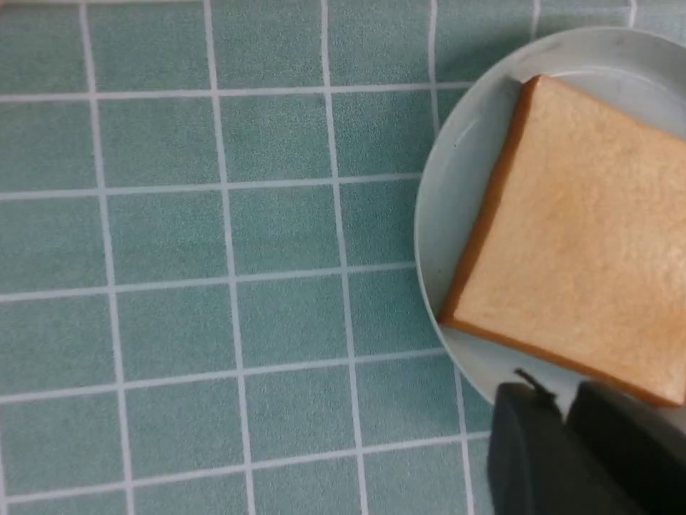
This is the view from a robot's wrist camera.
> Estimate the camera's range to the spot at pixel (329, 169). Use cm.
27.8 centimeters from the camera.
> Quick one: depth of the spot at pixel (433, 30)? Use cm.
29.4 centimeters, roughly.
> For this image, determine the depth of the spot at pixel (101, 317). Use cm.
Depth: 25.0 centimeters.
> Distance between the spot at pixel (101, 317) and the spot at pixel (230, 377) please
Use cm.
5.7 centimeters or so.
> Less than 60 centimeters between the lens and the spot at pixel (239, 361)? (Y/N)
Y.
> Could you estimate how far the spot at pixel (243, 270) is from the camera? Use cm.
About 26.7 centimeters.
